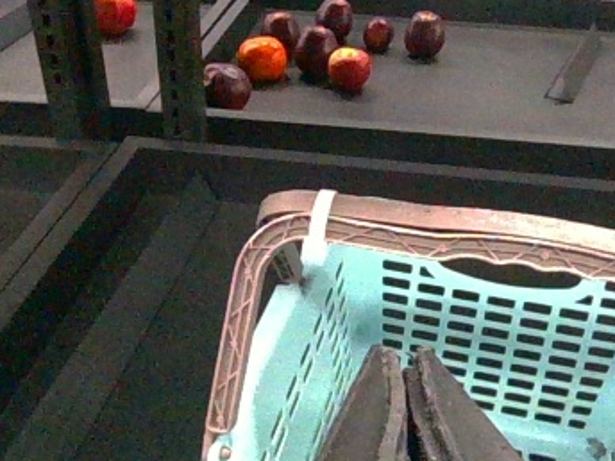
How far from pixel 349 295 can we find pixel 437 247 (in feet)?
0.797

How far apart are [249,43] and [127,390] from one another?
2.454 feet

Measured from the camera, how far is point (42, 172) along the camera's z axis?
0.918 meters

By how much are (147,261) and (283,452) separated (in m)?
0.389

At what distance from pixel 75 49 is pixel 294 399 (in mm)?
603

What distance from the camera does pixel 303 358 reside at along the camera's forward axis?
454 mm

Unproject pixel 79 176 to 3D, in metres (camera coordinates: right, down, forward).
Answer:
(-0.264, -0.064, 0.837)

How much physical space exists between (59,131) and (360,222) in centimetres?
69.6

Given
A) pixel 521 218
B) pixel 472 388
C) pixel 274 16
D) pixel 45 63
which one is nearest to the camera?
pixel 521 218

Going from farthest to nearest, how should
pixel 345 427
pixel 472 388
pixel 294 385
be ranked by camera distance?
pixel 472 388 → pixel 294 385 → pixel 345 427

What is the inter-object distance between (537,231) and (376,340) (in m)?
0.294

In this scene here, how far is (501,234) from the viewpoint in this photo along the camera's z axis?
1.020 ft

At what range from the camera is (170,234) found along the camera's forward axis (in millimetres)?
814

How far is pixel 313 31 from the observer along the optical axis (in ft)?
4.065

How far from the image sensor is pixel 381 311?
56.6 cm

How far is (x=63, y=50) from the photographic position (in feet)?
2.791

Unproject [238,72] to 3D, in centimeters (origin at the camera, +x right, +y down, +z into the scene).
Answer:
(-10.5, -24.2, 109.3)

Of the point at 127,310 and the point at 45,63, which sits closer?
the point at 127,310

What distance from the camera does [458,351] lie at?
0.560m

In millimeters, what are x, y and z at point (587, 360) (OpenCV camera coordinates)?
(208, 96, 524)

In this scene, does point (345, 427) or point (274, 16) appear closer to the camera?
point (345, 427)

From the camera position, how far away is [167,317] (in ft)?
2.365

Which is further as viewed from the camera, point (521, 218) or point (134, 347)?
point (134, 347)
